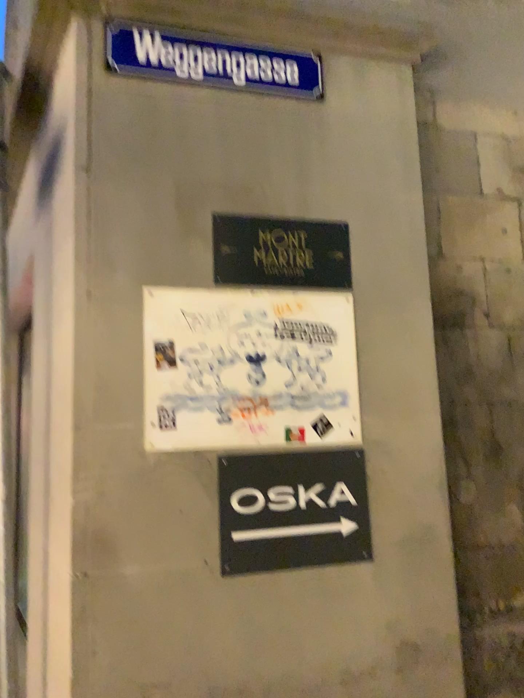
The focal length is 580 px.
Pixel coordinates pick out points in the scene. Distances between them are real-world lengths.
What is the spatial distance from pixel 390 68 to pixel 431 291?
965mm

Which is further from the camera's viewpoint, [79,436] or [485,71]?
[485,71]

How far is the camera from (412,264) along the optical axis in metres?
2.35

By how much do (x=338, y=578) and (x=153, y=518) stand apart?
699 millimetres

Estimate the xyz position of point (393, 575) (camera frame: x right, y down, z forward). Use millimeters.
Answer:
(484, 857, 2119)

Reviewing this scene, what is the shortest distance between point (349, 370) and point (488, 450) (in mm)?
736

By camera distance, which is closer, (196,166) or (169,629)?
(169,629)

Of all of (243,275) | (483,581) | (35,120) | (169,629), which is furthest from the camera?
(35,120)

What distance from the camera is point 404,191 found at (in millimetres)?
2400

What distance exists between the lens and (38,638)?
2.23 meters

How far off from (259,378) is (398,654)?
1.11 m

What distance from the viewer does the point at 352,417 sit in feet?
7.12

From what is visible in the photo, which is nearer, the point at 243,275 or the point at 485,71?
the point at 243,275

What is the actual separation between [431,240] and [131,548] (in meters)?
1.72

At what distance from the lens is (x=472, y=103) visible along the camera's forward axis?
106 inches

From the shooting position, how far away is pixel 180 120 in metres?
2.17

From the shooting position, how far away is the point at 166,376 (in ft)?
6.57

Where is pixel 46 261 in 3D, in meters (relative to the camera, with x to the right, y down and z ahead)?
(-0.91, -0.34, 2.45)

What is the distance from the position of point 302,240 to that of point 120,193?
70 centimetres

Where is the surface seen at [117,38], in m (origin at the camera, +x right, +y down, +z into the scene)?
(-0.53, -1.12, 2.14)

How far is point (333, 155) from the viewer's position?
2.33 meters

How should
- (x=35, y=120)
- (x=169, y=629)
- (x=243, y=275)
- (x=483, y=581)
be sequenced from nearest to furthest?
(x=169, y=629) < (x=243, y=275) < (x=483, y=581) < (x=35, y=120)

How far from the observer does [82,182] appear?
203 cm
